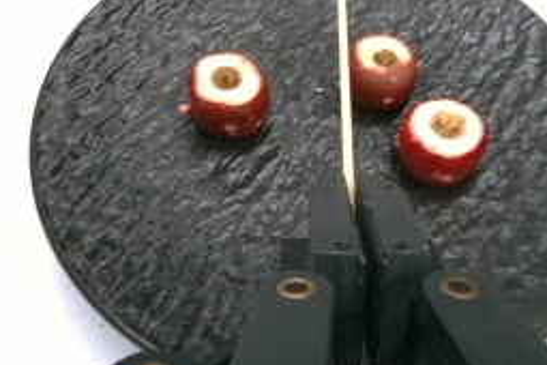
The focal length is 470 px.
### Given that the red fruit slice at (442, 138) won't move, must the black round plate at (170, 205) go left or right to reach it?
right

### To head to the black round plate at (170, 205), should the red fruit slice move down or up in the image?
down

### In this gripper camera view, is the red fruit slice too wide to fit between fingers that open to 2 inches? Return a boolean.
false

